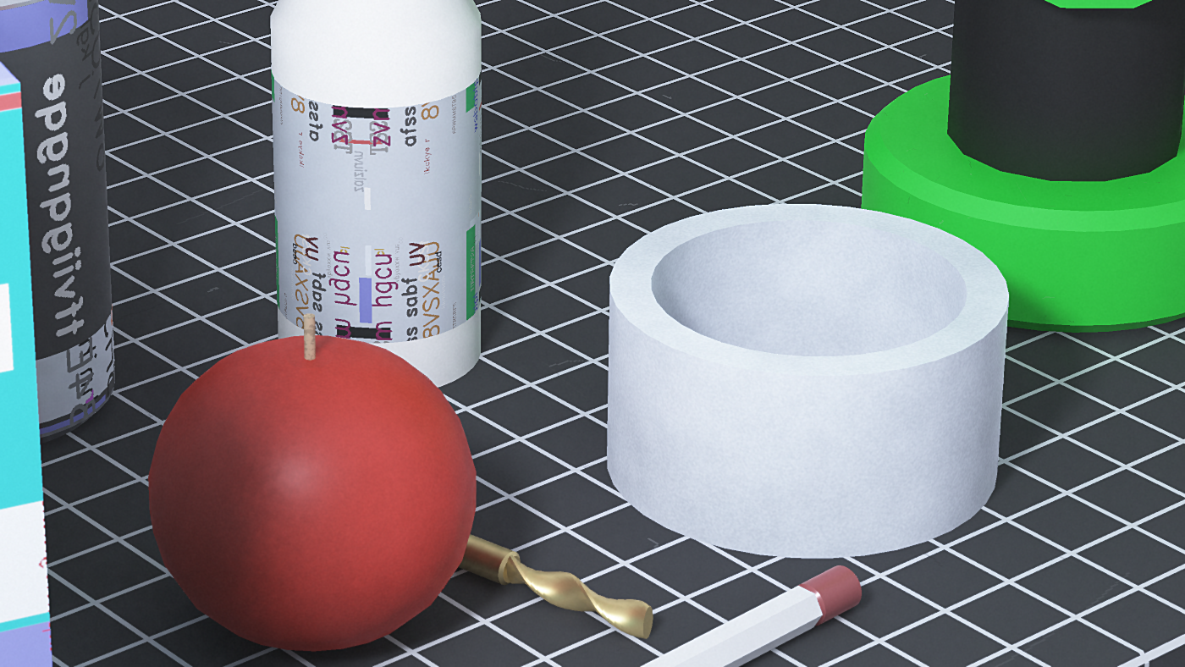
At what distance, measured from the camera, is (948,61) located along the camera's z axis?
1.205 m

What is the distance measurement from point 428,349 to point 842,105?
0.222 metres

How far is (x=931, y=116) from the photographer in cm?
107.7

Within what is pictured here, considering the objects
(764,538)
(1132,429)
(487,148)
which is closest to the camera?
(764,538)

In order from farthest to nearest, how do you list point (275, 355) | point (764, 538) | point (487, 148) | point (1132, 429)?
point (487, 148)
point (1132, 429)
point (764, 538)
point (275, 355)

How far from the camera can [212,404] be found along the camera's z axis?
2.827 feet

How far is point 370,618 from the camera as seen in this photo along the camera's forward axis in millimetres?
863

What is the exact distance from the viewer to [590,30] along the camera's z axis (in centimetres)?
122.4

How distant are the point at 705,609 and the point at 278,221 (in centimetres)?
16.6

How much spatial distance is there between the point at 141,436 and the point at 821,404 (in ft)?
0.585

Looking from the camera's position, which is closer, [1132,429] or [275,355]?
[275,355]

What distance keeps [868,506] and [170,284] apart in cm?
22.8

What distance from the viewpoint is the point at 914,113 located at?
1079 millimetres

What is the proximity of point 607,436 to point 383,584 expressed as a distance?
12.7cm

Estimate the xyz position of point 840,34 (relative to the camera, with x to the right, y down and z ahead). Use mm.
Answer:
(77, -93, 1224)

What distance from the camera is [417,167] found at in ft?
3.196

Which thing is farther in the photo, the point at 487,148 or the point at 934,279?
the point at 487,148

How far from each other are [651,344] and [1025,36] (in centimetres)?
16.2

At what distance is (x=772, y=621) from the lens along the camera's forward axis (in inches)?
34.82

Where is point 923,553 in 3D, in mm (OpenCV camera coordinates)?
(78, 52, 931)

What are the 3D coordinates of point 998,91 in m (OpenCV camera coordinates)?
(0.106, -0.063, 1.037)

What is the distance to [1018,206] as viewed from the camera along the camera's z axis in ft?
3.362

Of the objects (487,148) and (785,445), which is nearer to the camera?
(785,445)
